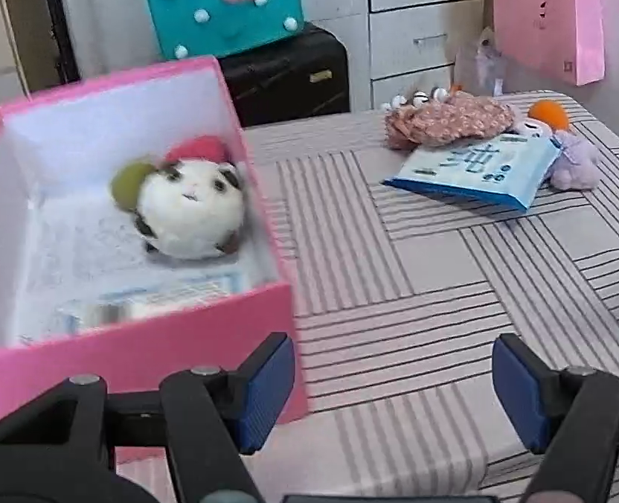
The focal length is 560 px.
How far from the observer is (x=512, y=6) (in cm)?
108.7

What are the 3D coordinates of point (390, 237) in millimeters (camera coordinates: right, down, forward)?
(62, -11, 421)

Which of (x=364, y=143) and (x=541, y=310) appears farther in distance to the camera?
(x=364, y=143)

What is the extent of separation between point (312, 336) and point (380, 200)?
151mm

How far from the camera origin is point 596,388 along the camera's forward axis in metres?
0.093

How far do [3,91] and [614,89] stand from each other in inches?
54.67

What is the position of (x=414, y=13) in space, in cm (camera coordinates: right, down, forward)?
(25.5, -60.0, 129.5)

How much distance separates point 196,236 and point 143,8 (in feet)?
3.021

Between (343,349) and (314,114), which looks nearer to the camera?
(343,349)

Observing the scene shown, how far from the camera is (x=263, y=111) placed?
108.2 centimetres

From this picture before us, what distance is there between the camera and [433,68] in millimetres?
1414

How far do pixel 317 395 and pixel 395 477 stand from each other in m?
0.070

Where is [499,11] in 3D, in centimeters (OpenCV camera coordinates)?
(42.5, -55.2, 113.6)

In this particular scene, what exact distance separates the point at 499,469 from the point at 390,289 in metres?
0.148

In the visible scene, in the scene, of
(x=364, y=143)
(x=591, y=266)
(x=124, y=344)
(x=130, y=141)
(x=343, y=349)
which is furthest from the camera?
(x=364, y=143)

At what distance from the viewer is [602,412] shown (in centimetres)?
8.4

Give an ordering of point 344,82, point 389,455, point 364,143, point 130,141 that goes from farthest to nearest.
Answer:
point 344,82 > point 364,143 > point 130,141 > point 389,455

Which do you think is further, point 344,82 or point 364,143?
point 344,82

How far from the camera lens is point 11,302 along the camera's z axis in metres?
0.381

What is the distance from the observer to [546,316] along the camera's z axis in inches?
13.56

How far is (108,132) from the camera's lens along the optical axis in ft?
1.493

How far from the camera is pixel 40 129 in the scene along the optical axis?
0.434m
